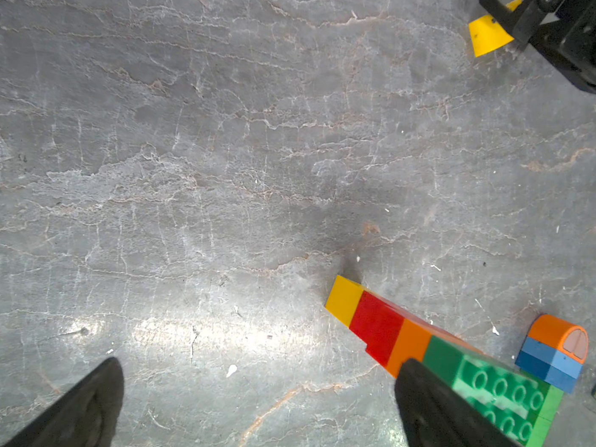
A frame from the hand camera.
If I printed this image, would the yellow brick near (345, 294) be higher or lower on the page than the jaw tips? higher
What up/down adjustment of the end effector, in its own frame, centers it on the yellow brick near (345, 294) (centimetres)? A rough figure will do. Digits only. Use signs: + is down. 9
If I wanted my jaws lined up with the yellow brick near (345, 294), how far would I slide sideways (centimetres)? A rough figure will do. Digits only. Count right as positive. 7
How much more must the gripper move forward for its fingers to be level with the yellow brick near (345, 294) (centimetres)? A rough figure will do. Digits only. 13
